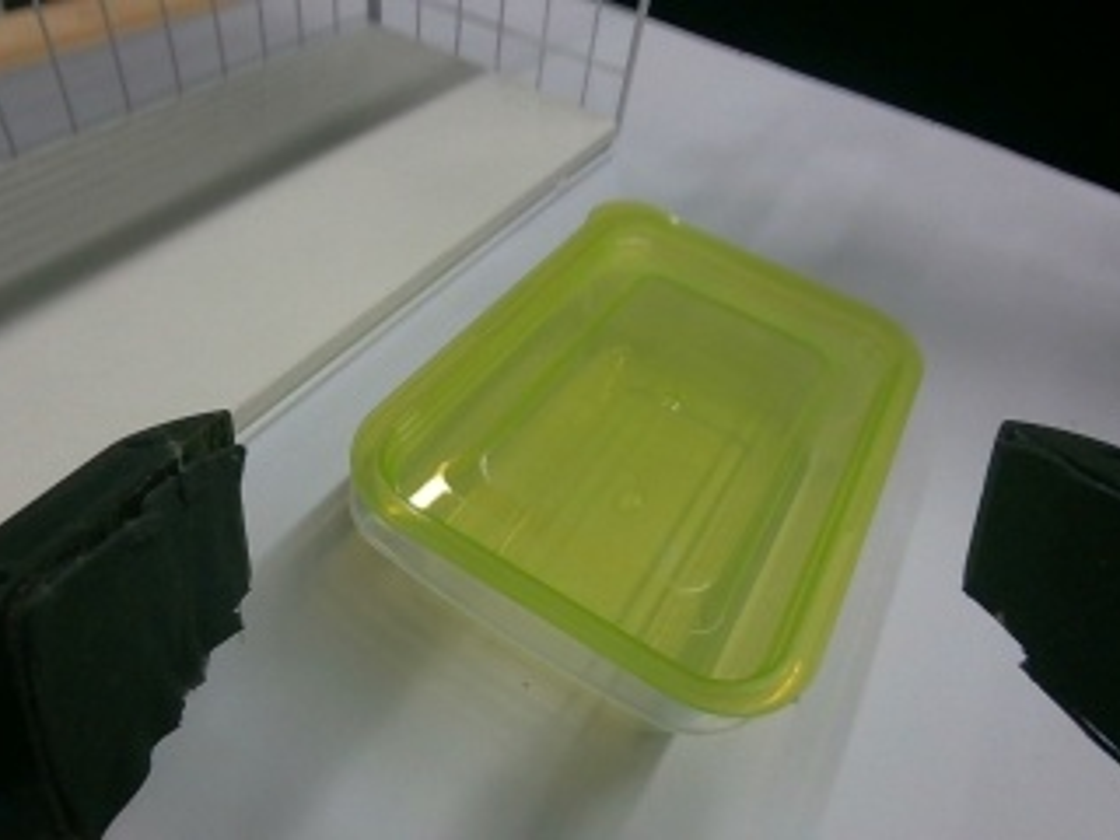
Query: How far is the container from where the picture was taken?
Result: 24.3 centimetres
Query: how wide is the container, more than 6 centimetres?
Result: yes
